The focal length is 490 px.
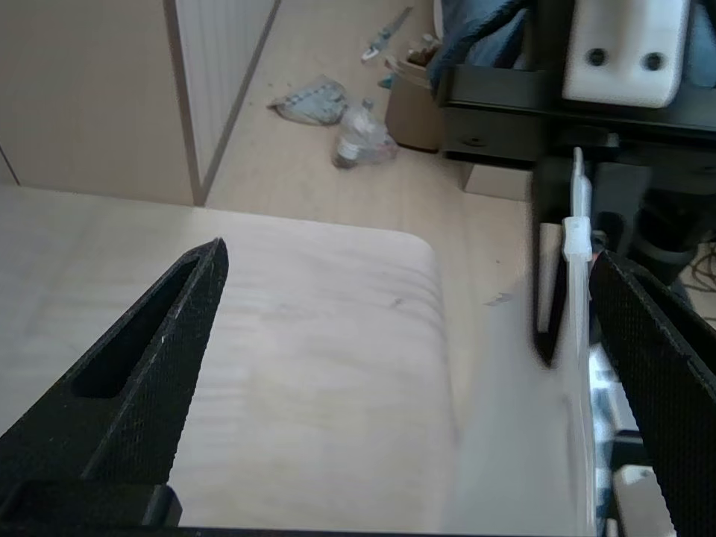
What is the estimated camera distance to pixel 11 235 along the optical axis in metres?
0.33

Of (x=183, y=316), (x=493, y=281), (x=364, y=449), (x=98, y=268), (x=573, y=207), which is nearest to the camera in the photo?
(x=183, y=316)

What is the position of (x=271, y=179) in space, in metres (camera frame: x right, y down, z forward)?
(-0.247, -0.260, 1.419)

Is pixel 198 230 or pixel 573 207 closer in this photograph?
pixel 573 207

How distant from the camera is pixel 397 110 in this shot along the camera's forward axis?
57.48 inches

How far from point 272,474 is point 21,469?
0.21 meters

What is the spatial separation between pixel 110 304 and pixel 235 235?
0.09 metres

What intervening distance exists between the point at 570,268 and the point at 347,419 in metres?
0.17

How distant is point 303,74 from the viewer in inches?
68.62

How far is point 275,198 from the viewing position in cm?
137.6

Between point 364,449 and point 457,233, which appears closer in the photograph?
point 364,449

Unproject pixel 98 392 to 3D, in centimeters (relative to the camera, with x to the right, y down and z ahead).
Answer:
(-4.2, 2.0, 8.0)

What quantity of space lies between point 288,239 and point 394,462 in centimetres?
17.2

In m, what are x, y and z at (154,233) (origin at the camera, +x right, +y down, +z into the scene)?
(-0.142, -0.025, 0.344)

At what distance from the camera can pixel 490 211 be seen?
144.0 centimetres

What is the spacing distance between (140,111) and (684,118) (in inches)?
11.39

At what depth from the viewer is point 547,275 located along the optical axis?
163 mm

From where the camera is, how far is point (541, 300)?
16.4 cm

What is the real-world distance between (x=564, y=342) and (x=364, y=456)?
5.99 inches

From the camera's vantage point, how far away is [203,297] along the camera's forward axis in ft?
0.34

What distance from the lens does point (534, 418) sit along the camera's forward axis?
6.27 inches

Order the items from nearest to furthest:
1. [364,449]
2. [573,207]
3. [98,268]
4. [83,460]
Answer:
[83,460], [573,207], [364,449], [98,268]

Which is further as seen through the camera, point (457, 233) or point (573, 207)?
point (457, 233)
